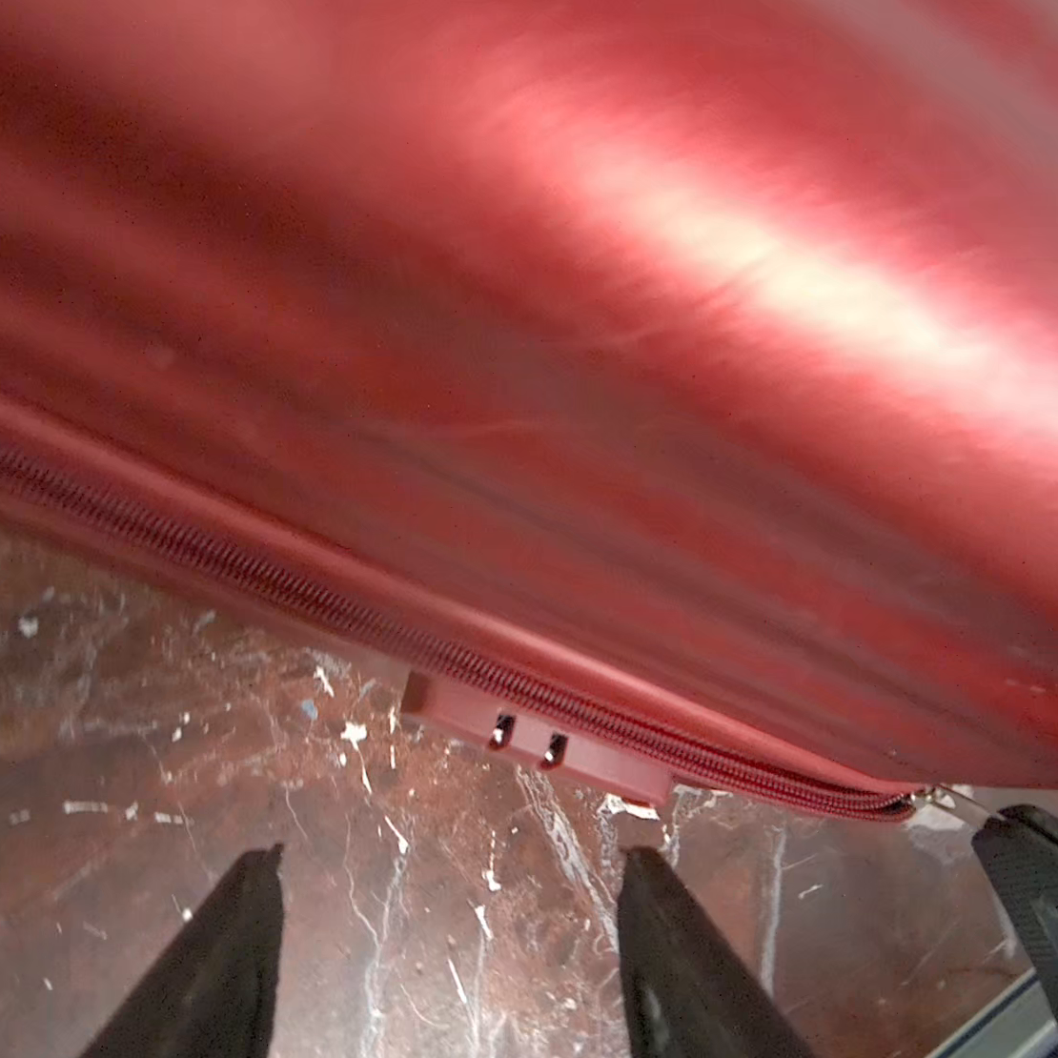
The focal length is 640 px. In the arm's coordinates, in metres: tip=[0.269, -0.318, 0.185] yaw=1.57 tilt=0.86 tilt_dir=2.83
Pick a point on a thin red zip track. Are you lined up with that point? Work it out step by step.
Thin red zip track: pixel (104, 510)
Where the gripper would land if lowered vertically: (297, 809)
Offset right in the picture ≈ -0.063 m
Offset up in the picture ≈ 0.064 m
Picture right, in the arm's axes = (cos(yaw), sin(yaw)) = (cos(1.57), sin(1.57)) = (0.001, 1.000)
Picture up, in the arm's axes = (-sin(yaw), cos(yaw)) = (-1.000, 0.001)
Move = offset right · picture right + offset up · picture up = -0.063 · (0.001, 1.000) + 0.064 · (-1.000, 0.001) = (-0.064, -0.063) m
Goal = tip + move = (0.269, -0.318) + (-0.064, -0.063) = (0.205, -0.381) m
Length of the move = √((-0.064)² + (-0.063)²) = 0.090 m
Lined up (within 0.02 m)? 0.090 ≥ 0.02, so no
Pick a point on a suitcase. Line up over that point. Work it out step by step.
Suitcase: pixel (727, 347)
Where the gripper would land if lowered vertically: (297, 809)
Offset right in the picture ≈ 0.016 m
Offset up in the picture ≈ 0.058 m
Picture right, in the arm's axes = (cos(yaw), sin(yaw)) = (cos(1.57), sin(1.57)) = (0.001, 1.000)
Picture up, in the arm's axes = (-sin(yaw), cos(yaw)) = (-1.000, 0.001)
Move = offset right · picture right + offset up · picture up = 0.016 · (0.001, 1.000) + 0.058 · (-1.000, 0.001) = (-0.058, 0.016) m
Goal = tip + move = (0.269, -0.318) + (-0.058, 0.016) = (0.211, -0.302) m
Length of the move = √((-0.058)² + 0.016²) = 0.060 m
Lined up before moving (within 0.02 m)? 0.060 ≥ 0.02, so no
